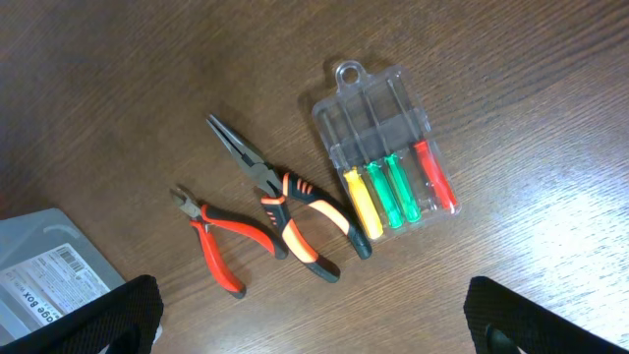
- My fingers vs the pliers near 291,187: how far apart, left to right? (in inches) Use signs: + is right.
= -0.7
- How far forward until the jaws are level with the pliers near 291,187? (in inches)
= 5.9
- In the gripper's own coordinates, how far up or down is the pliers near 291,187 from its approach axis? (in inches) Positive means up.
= -1.6
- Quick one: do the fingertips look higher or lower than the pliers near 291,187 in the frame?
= lower
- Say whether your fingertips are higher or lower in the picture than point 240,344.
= higher
